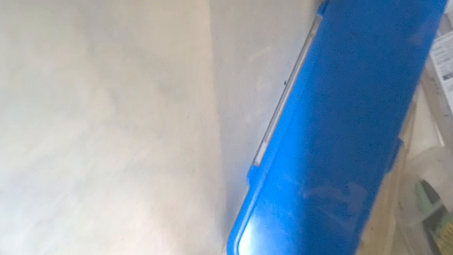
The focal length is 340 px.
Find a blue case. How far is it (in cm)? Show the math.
Pixel: (326, 159)
Opposite edges: (283, 98), (399, 146)
Size in pixels = √((399 - 283)² + (146 - 98)²) = 126 px
Physical size ≈ 5.3 cm
Distance from the camera = focal length · physical size / size in pixels = 340 · 5.3 / 126 = 14.3 cm
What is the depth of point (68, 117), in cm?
10.8
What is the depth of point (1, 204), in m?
0.100
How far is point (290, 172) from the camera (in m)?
0.141
